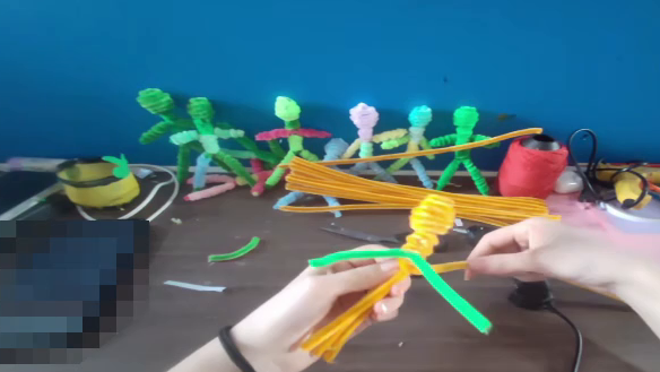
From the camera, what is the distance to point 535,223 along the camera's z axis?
24.2cm

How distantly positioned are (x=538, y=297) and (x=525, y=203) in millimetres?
158

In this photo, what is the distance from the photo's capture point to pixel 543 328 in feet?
0.799

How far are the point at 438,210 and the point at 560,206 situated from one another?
276 millimetres

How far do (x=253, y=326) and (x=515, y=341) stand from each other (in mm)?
192

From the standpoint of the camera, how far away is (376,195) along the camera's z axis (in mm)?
410

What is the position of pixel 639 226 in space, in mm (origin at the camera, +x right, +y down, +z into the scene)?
(338, 56, 334)

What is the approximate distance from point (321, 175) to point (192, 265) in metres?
0.175

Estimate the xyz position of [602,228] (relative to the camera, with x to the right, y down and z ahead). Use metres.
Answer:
(0.293, 0.059, 0.337)

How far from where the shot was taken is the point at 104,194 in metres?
0.424

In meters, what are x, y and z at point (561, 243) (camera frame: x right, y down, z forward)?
(0.159, 0.052, 0.219)

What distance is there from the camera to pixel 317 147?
1.483 feet

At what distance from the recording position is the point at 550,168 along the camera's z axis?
0.360m

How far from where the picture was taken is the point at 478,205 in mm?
390

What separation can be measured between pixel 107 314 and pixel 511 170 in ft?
1.375

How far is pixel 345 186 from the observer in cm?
41.6

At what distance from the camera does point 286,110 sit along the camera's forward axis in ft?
1.355
